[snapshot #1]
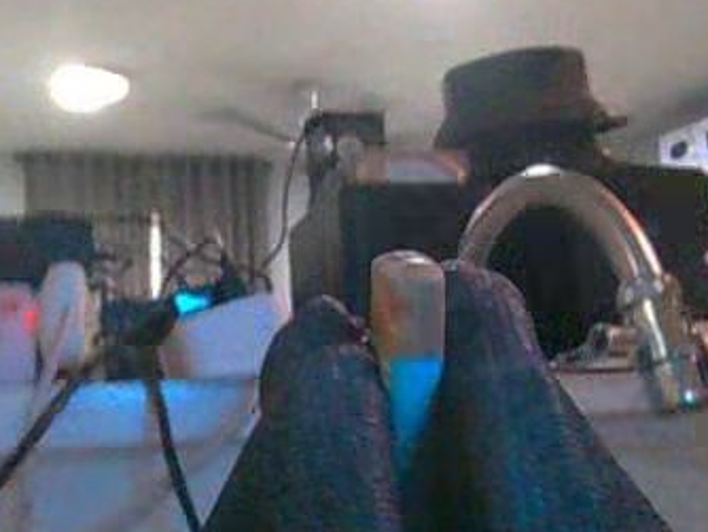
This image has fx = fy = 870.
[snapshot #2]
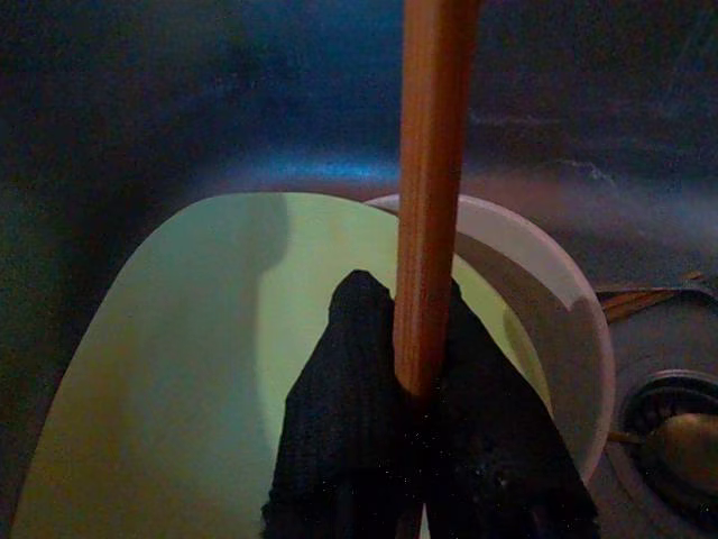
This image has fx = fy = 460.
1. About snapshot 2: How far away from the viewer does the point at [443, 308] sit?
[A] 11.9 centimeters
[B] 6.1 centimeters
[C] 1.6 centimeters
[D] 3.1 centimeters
[B]
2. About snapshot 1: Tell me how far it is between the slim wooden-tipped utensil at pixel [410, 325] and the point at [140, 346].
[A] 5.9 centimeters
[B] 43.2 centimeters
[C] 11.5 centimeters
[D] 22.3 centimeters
[B]
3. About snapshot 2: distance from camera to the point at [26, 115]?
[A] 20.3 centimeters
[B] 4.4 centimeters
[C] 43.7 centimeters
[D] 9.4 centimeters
[A]
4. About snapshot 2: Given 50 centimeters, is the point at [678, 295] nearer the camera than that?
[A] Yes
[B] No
[A]
